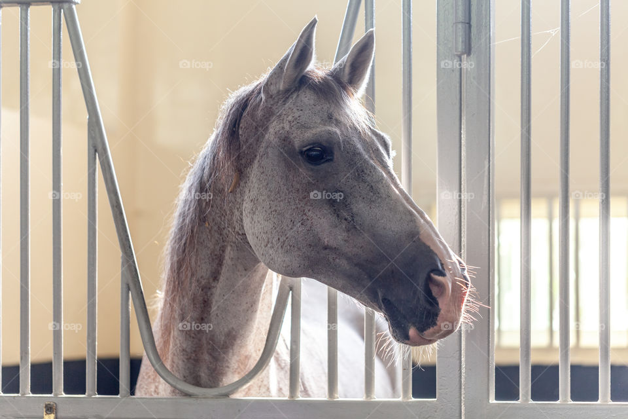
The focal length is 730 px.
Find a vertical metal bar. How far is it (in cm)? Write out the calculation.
Location: (57, 206)
Opposite edges: (55, 4), (57, 395)
Span in pixels = sqrt((57 - 55)^2 + (395 - 4)^2) = 391 px
True span ≈ 89.7 cm
Depth = focal length * true span / span in pixels = 730 * 89.7 / 391 = 167.5 cm
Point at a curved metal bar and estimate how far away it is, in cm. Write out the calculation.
Location: (128, 243)
Opposite edges: (66, 4), (226, 393)
Span in pixels = sqrt((226 - 66)^2 + (393 - 4)^2) = 421 px
True span ≈ 96.7 cm
Depth = focal length * true span / span in pixels = 730 * 96.7 / 421 = 167.7 cm
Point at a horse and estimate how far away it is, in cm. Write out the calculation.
Location: (297, 226)
Opposite edges: (235, 394), (371, 30)
Span in pixels = sqrt((371 - 235)^2 + (394 - 30)^2) = 389 px
True span ≈ 82.9 cm
Depth = focal length * true span / span in pixels = 730 * 82.9 / 389 = 155.6 cm
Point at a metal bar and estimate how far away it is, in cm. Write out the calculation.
Location: (25, 207)
Opposite edges: (25, 5), (25, 393)
Span in pixels = 393 - 5 = 388 px
True span ≈ 90.0 cm
Depth = focal length * true span / span in pixels = 730 * 90.0 / 388 = 169.3 cm
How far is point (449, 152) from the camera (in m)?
1.60
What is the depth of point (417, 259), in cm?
141.8
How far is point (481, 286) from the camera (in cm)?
158.8
